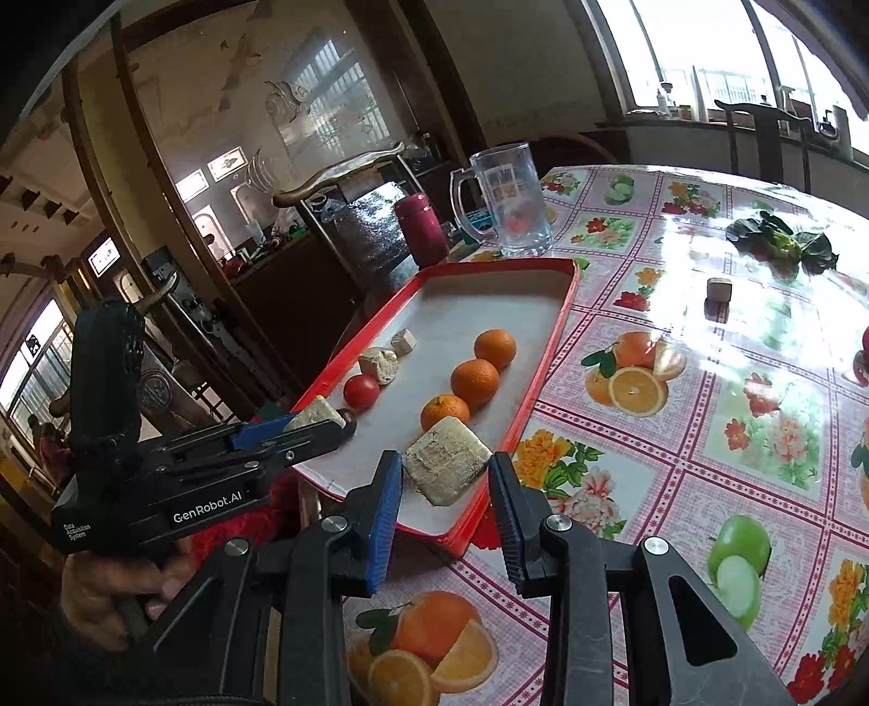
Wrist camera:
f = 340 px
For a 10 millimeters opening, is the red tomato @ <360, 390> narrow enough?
no
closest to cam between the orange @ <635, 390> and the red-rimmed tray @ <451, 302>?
orange
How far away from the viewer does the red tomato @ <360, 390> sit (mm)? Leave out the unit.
288
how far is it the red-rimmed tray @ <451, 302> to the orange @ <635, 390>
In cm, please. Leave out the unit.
24.0
